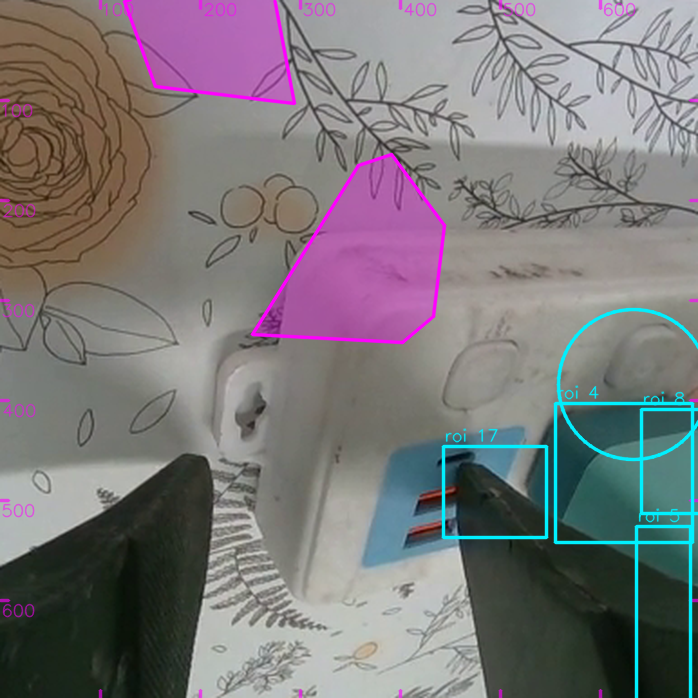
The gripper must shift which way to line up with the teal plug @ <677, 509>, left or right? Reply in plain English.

Should be right.

